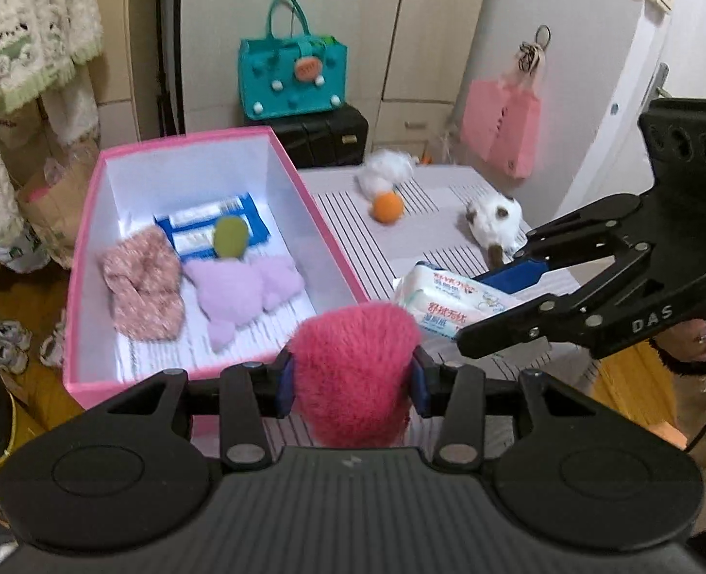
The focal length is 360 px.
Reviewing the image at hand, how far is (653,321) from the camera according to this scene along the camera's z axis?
110 mm

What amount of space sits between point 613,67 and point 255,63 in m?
0.942

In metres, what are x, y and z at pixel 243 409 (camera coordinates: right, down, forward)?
(-0.026, 0.030, 0.082)

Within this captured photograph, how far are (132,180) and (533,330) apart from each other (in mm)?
416

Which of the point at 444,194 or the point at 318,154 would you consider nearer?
the point at 444,194

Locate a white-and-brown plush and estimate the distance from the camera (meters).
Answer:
(496, 221), 0.434 meters

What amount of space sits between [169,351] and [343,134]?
867mm

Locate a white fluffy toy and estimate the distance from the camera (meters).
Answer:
(387,170), 0.476 meters

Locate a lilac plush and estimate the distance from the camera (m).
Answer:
(244, 289), 0.321 m

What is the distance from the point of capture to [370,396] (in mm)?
123

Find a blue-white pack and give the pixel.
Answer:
[210,221]

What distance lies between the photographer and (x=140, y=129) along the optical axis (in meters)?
1.014

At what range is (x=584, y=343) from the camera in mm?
132

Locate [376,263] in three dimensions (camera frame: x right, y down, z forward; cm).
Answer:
(2.8, -2.8, 42.3)

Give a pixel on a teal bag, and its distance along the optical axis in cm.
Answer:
(293, 78), 84.5 cm

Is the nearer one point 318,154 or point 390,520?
point 390,520

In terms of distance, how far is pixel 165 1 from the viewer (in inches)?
31.16

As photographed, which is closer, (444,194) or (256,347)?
(256,347)

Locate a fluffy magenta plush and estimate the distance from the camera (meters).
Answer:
[353,370], 0.125 meters

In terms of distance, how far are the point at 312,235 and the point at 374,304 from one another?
0.597 feet

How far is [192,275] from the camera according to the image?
12.97 inches

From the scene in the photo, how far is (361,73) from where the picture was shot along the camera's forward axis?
3.522ft

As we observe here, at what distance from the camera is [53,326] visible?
904 mm
